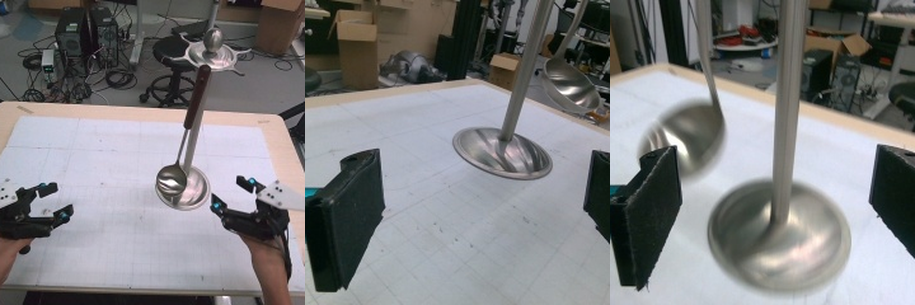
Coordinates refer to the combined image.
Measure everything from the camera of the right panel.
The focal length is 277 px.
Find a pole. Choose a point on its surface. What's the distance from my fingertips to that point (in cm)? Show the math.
Where the fingertips would meet: at (768, 168), depth ~ 11.2 cm
Pole: at (789, 108), depth ~ 21.3 cm
Ahead = object depth - fingertip depth = 21.3 - 11.2 = 10.1 cm
Right of the fingertips ~ 2.4 cm
Down from the fingertips ~ -4.0 cm
Total distance = sqrt(ahead**2 + right**2 + down**2) = sqrt(10.1**2 + 2.4**2 + (-4.0)**2) = 11.1 cm
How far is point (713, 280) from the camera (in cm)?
24.5
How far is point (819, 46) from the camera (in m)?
2.54
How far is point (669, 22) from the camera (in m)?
1.38
